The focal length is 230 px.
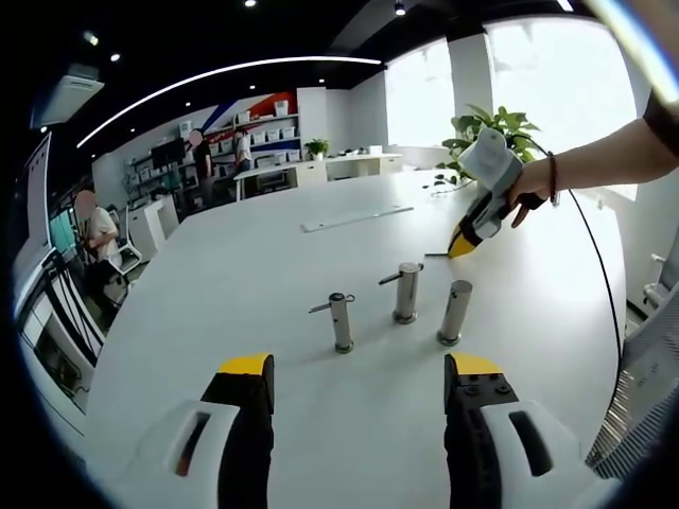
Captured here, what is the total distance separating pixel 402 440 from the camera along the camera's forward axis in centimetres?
12.0

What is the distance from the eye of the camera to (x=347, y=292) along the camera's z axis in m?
0.285

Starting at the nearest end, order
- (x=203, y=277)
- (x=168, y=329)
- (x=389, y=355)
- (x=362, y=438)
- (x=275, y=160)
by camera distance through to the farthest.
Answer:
(x=362, y=438) → (x=389, y=355) → (x=168, y=329) → (x=203, y=277) → (x=275, y=160)

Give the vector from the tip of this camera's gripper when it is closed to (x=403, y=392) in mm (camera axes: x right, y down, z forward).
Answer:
(37, 51, 42)

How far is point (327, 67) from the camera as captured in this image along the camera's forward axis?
3620 mm

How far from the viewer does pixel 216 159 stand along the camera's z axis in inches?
158.81

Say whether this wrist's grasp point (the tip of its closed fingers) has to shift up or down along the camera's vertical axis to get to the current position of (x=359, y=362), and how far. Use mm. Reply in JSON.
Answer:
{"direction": "down", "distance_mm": 36}

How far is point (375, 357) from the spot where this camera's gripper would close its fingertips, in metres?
0.086

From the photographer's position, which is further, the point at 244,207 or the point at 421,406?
the point at 244,207

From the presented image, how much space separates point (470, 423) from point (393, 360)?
141 mm

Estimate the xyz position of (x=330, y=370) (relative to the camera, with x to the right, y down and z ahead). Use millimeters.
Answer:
(-21, 100, 183)

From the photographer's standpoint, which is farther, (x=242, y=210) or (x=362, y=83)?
(x=362, y=83)

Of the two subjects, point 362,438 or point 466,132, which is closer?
point 362,438

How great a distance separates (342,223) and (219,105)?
576.6 cm

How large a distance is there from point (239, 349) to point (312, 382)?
9.2 centimetres

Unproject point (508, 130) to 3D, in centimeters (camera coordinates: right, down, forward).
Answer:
(55.5, -45.9, 57.0)

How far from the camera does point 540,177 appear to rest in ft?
0.654

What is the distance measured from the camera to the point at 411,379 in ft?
0.553

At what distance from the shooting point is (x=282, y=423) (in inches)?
5.32

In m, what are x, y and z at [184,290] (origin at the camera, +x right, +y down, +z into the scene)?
(-0.293, 0.054, 0.304)

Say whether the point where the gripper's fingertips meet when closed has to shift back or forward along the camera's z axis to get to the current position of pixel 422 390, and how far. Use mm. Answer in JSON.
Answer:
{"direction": "forward", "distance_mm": 41}

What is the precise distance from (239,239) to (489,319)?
0.515 m

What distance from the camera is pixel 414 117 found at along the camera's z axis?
3252mm

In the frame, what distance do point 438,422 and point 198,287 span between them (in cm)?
37.6

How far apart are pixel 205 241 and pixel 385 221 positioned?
46.4cm

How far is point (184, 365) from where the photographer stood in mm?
174

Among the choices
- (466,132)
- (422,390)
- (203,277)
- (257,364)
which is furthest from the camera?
(466,132)
